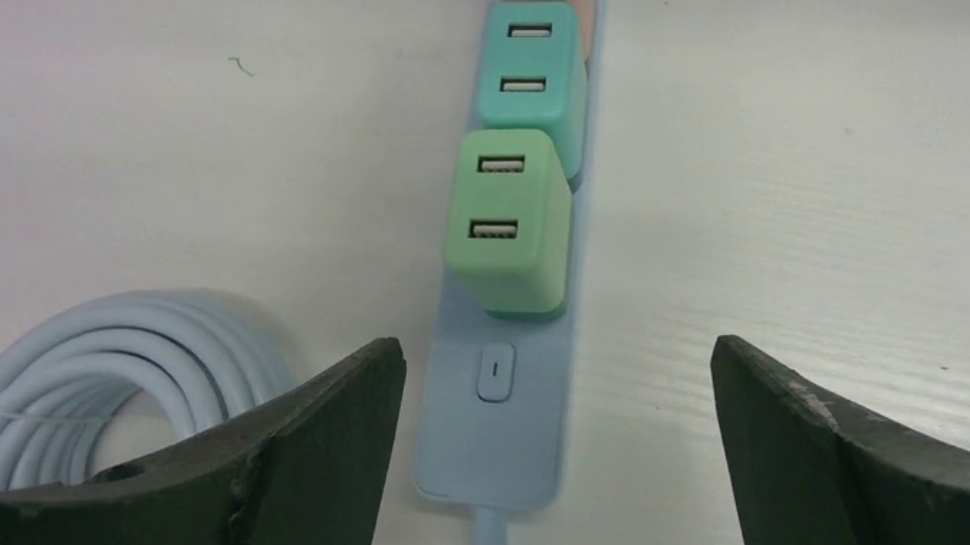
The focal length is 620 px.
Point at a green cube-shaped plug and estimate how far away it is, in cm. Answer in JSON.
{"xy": [512, 227], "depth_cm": 15.3}
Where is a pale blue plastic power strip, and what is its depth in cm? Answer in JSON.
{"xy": [500, 429], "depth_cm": 18.1}
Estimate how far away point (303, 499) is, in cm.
9.1
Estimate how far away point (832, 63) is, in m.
0.245
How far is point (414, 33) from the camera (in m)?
0.268
